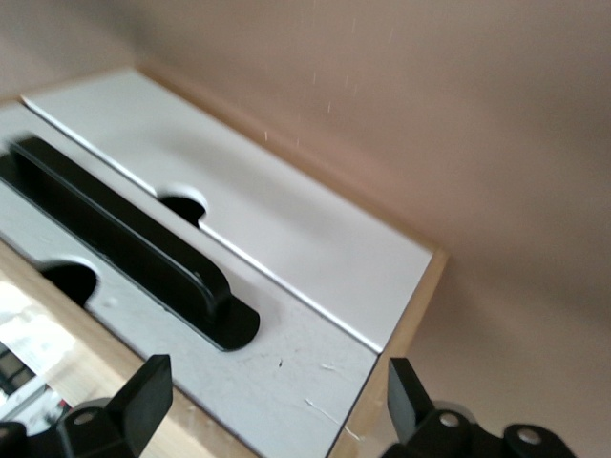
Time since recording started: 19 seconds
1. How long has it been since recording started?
19 seconds
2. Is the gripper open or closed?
Open
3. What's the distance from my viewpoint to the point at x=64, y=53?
0.400 m
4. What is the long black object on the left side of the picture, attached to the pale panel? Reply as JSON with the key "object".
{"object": "handle"}
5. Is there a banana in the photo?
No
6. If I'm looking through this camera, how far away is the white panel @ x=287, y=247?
0.241 m
